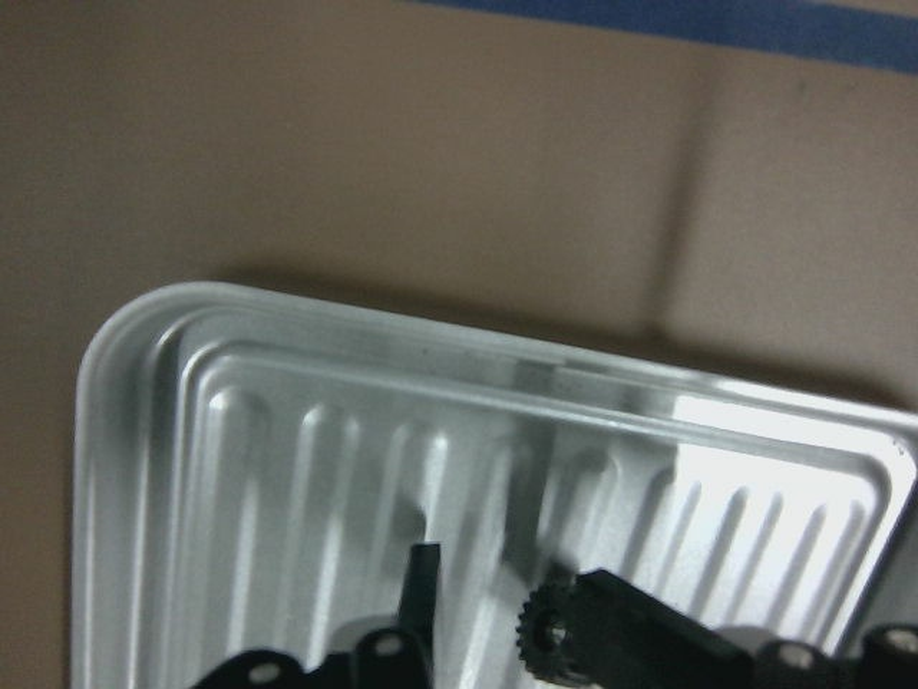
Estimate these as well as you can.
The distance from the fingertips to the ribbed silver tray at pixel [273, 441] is 0.066 metres.
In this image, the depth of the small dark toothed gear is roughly 0.157 metres.
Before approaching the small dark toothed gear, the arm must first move 0.007 metres to the right and 0.010 metres down.
